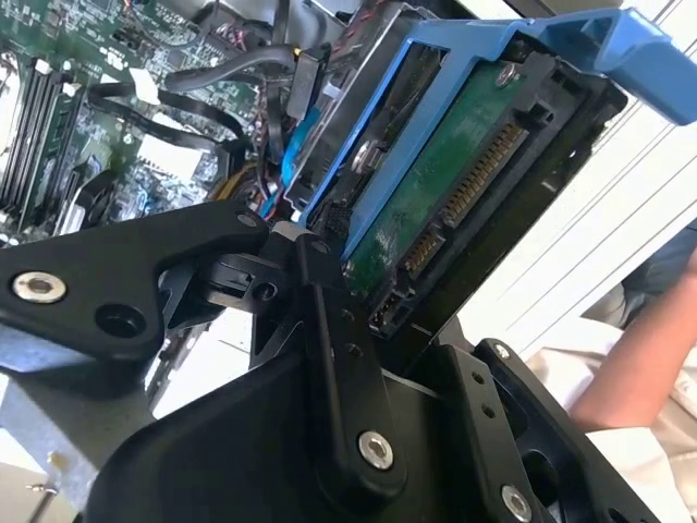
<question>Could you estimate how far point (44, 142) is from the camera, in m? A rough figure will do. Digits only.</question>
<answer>0.32</answer>
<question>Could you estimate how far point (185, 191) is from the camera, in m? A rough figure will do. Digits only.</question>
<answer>0.37</answer>
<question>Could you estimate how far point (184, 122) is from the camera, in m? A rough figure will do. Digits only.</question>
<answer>0.34</answer>
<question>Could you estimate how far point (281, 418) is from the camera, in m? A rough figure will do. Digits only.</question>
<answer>0.07</answer>
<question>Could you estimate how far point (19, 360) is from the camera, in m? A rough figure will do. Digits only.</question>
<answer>0.06</answer>
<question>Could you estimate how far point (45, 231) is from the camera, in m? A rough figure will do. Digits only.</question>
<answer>0.38</answer>
